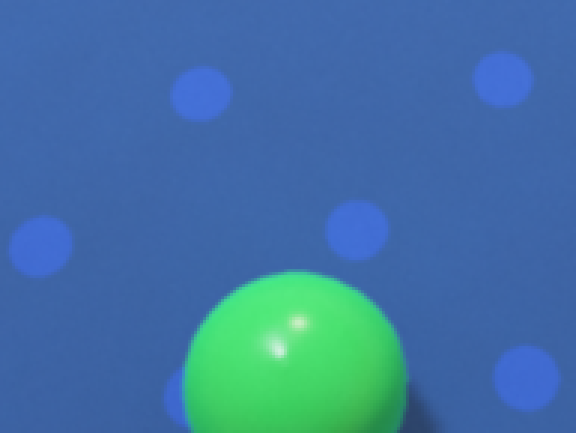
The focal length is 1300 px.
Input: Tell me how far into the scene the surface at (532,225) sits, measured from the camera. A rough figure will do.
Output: Depth: 262 mm.
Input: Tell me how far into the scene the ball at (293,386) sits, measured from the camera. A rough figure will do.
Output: Depth: 216 mm.
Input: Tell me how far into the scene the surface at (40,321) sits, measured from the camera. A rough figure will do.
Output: Depth: 266 mm.
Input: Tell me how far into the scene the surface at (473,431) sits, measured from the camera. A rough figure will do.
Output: Depth: 250 mm.
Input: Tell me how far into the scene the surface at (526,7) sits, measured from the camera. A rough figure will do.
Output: Depth: 278 mm.
